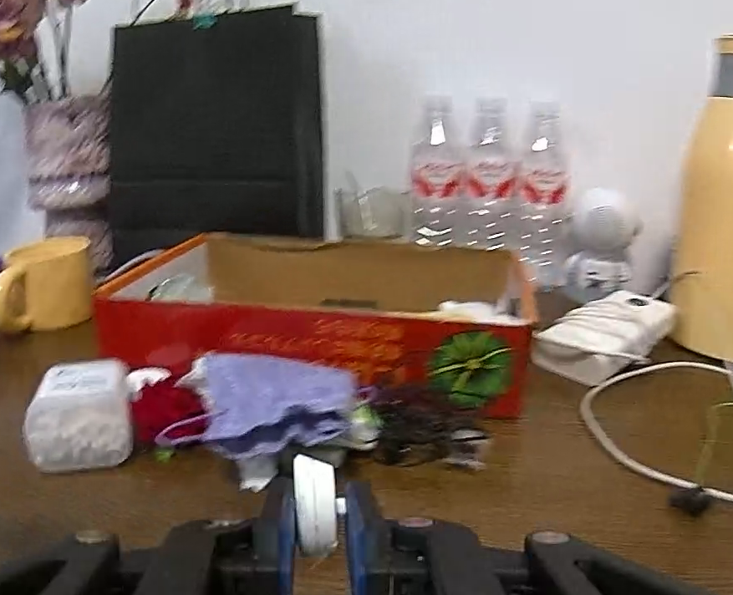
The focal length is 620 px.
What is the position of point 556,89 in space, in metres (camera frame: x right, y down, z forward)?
(0.231, -0.252, 0.702)

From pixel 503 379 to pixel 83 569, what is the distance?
0.368m

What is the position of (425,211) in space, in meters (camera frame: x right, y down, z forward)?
(0.069, -0.102, 0.726)

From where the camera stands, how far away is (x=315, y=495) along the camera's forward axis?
12.3cm

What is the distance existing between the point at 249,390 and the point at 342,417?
0.180ft

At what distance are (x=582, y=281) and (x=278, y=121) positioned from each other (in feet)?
1.292

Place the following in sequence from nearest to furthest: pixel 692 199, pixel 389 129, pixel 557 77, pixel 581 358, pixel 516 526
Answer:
pixel 516 526 → pixel 581 358 → pixel 692 199 → pixel 557 77 → pixel 389 129

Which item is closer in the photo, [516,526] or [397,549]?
[397,549]

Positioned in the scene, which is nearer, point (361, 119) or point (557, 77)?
point (557, 77)

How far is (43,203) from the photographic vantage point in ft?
2.405

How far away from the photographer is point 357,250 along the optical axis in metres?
0.636

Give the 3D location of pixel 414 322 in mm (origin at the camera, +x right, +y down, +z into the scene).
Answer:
(31, 17, 412)

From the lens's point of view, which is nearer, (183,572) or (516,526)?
(183,572)

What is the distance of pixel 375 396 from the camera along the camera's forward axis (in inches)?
16.21

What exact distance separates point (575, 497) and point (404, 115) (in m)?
0.538

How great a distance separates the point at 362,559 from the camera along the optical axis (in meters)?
0.094

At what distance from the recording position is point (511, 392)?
16.47 inches

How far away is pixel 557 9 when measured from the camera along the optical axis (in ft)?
2.200

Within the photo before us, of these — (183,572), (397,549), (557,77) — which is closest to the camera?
(183,572)

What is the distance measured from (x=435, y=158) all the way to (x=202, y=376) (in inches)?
17.33

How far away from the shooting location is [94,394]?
35.0 centimetres

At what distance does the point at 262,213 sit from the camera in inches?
27.39

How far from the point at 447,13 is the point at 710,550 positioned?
0.639 metres
